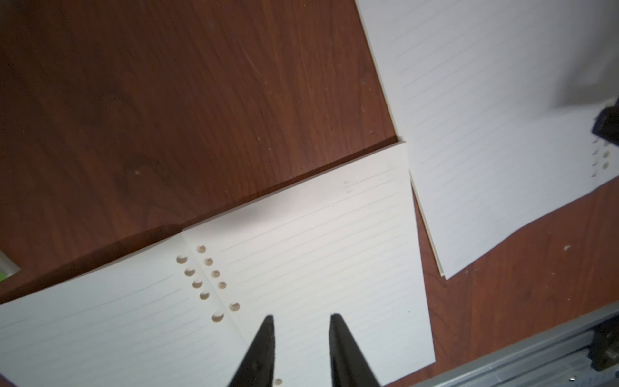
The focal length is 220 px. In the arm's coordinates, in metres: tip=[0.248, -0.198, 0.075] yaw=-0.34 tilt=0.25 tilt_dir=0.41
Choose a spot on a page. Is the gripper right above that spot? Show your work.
Page: pixel (312, 253)
Spot straight below the gripper: (290, 245)
Error right in the image ≈ 0.017 m
Error up in the image ≈ -0.008 m
Image right, in the arm's axes = (cos(yaw), sin(yaw)) = (cos(-0.34), sin(-0.34)) = (0.943, -0.333)
Image up, in the arm's axes = (-sin(yaw), cos(yaw)) = (0.333, 0.943)
Move = error right · image right + error up · image up = 0.017 · (0.943, -0.333) + (-0.008) · (0.333, 0.943) = (0.013, -0.013) m
Target = tip + move = (0.248, -0.198) + (0.013, -0.013) = (0.261, -0.211) m
Distance to move = √(0.013² + (-0.013)²) = 0.018 m
Lined up (within 0.02 m)? 0.018 < 0.02, so yes
